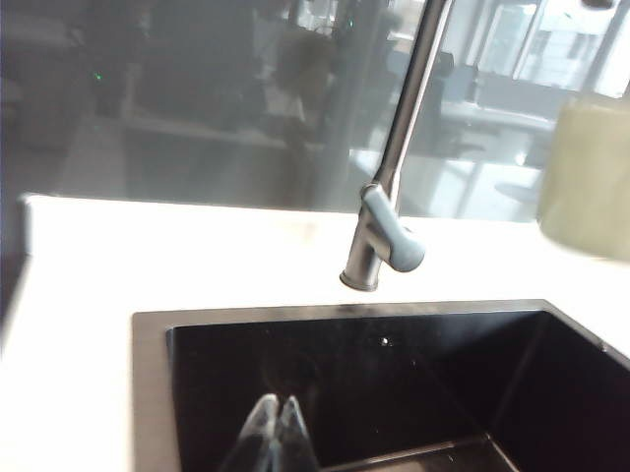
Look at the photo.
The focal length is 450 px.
Please find the distance between the faucet at (389, 217) and the gripper's fingertips. (in mm)
Approx. 331 millimeters
